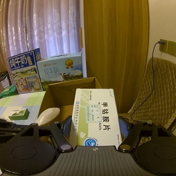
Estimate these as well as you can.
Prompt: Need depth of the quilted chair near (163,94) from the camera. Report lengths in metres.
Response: Around 0.495 metres

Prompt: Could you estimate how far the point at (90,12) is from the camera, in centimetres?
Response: Around 53.5 centimetres

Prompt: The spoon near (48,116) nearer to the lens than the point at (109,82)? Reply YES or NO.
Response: YES

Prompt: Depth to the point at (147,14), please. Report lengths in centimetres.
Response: Around 53.4 centimetres

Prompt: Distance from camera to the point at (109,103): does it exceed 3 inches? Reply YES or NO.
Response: YES

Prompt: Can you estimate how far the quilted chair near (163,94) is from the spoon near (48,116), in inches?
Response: Around 24.4 inches

